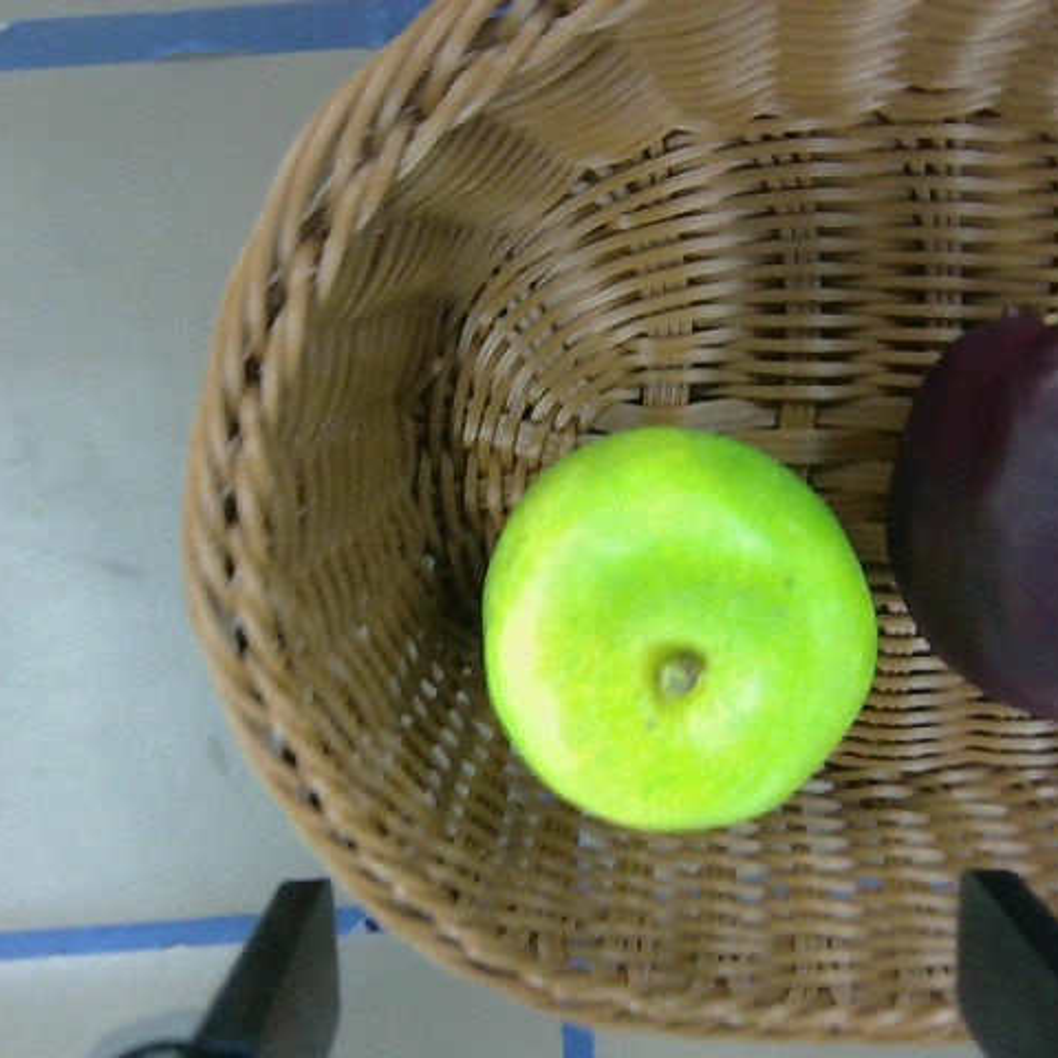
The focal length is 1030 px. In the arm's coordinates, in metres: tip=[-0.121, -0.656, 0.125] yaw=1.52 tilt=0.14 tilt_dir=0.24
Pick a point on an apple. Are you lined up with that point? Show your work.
Apple: at (679, 627)
Spot straight below the gripper: (618, 783)
Gap right in the image ≈ 0.011 m
Gap up in the image ≈ 0.032 m
Image right, in the arm's axes = (cos(yaw), sin(yaw)) = (cos(1.52), sin(1.52)) = (0.051, 0.999)
Image up, in the arm's axes = (-sin(yaw), cos(yaw)) = (-0.999, 0.051)
Move = gap right · image right + gap up · image up = 0.011 · (0.051, 0.999) + 0.032 · (-0.999, 0.051) = (-0.031, 0.013) m
Goal = tip + move = (-0.121, -0.656) + (-0.031, 0.013) = (-0.152, -0.643) m
Distance to move = √((-0.031)² + 0.013²) = 0.034 m
Lined up (within 0.02 m)? 0.034 ≥ 0.02, so no
